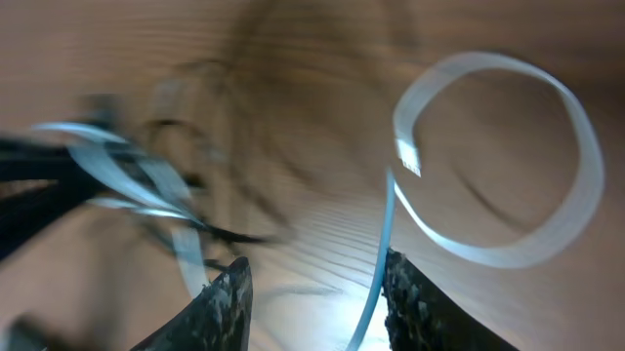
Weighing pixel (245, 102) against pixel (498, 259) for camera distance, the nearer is pixel (498, 259).
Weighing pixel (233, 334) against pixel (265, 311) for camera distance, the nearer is pixel (233, 334).
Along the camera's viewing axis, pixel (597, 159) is 19.6 cm out.
